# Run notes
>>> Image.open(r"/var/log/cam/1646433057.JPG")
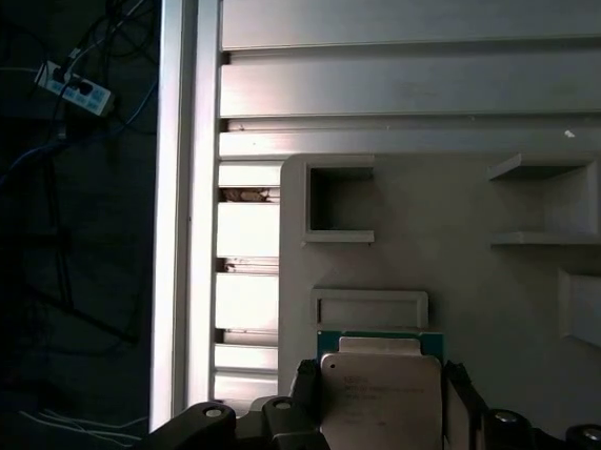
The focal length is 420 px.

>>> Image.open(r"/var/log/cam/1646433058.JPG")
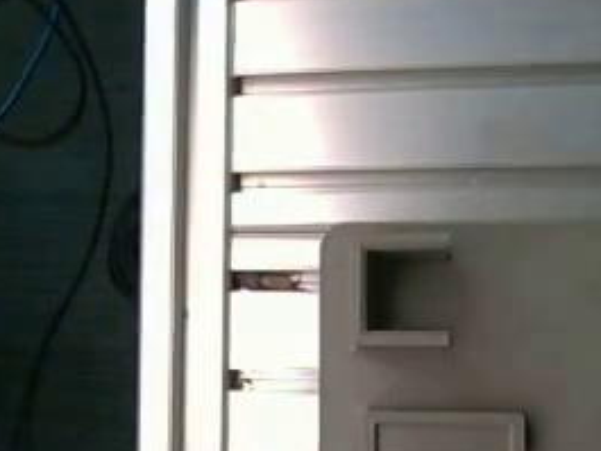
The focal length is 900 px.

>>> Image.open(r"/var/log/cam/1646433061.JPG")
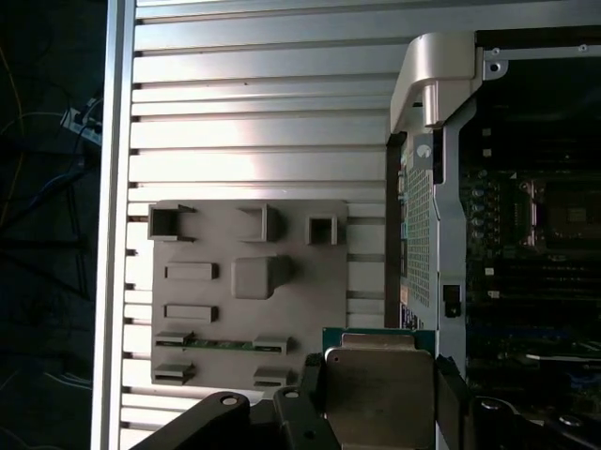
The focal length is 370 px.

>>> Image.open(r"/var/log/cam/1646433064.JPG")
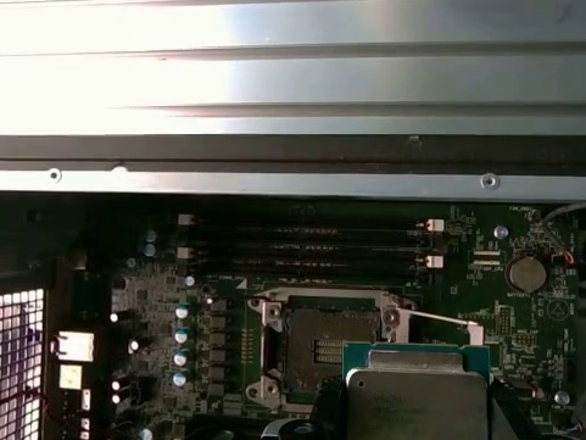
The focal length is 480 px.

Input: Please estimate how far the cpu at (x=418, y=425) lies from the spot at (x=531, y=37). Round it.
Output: approximately 0.26 meters
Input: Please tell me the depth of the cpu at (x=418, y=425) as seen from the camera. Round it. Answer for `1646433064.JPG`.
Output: approximately 0.14 meters
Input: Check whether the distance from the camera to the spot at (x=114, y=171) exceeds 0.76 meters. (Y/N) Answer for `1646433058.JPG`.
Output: Y
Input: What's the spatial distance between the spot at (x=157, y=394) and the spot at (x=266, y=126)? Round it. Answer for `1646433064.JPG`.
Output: approximately 0.19 meters
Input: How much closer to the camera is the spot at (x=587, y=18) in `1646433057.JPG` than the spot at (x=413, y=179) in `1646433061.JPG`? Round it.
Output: 0.09 meters
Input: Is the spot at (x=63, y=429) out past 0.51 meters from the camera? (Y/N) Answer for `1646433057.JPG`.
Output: Y
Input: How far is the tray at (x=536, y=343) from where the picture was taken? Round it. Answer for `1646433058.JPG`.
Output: approximately 0.34 meters
